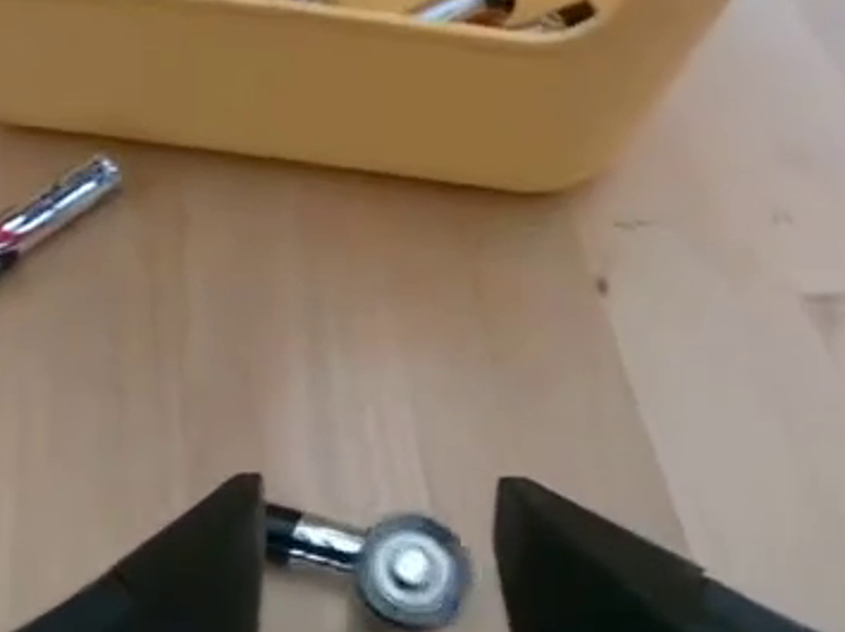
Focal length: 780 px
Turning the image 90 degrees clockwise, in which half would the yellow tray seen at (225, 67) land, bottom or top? top
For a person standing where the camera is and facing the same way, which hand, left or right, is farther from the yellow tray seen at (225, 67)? right
